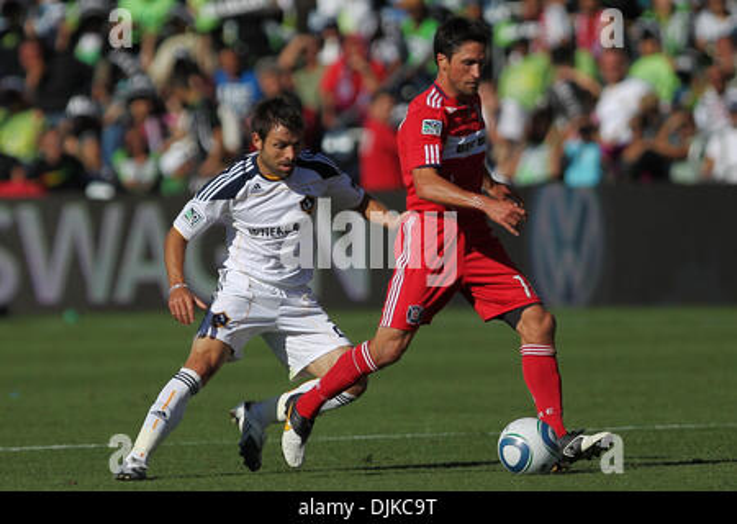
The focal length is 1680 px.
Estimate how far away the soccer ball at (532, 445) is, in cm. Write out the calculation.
Endpoints: (496, 446), (558, 446)
Actual size ~ 32.0 cm
Size in the image = 558 - 496 = 62 px
Distance = focal length * actual size / size in the image = 1680 * 32.0 / 62 = 867.1 cm
